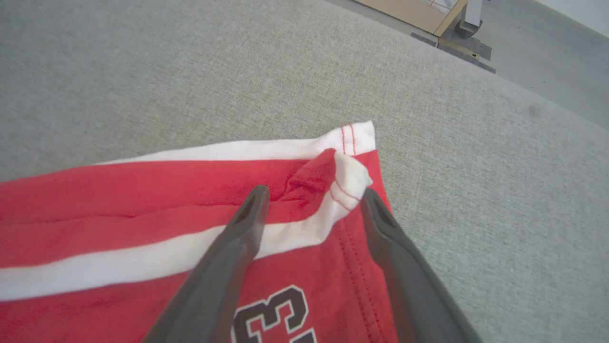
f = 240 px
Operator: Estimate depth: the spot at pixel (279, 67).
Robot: 15.1 cm
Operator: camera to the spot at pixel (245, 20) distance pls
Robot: 16.2 cm
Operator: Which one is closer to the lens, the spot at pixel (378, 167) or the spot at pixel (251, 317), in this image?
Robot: the spot at pixel (251, 317)
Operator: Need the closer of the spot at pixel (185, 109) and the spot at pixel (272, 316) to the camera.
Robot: the spot at pixel (272, 316)
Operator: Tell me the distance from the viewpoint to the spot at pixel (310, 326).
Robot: 10.0 cm
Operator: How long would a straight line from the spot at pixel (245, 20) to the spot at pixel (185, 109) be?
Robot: 7.9 cm
